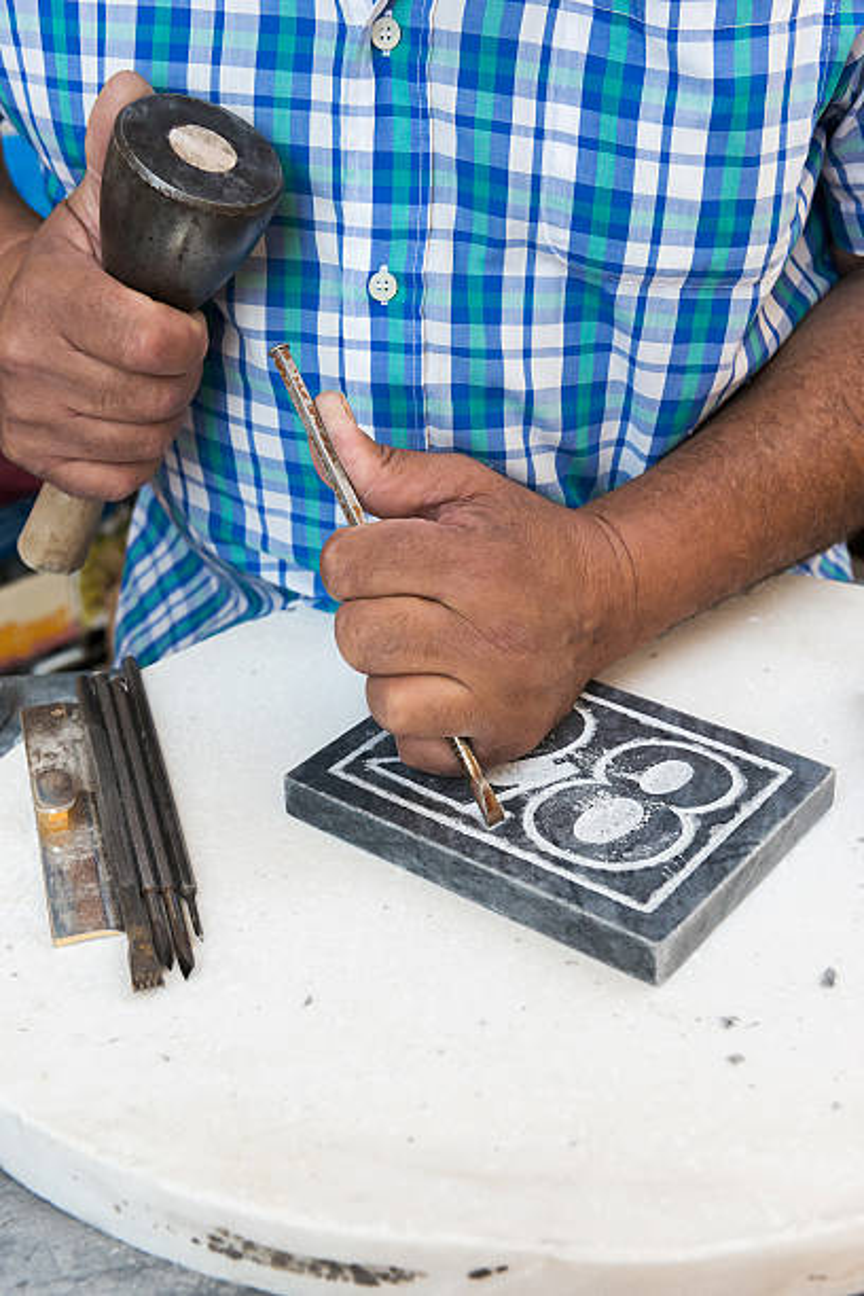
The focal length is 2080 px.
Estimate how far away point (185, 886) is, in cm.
72.0
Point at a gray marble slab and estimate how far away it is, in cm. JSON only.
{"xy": [587, 822], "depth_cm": 72.8}
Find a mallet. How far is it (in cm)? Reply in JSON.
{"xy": [164, 248], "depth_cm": 78.5}
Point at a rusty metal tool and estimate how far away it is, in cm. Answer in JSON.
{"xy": [356, 522], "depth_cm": 76.8}
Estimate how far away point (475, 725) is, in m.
0.750
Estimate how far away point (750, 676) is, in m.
0.834
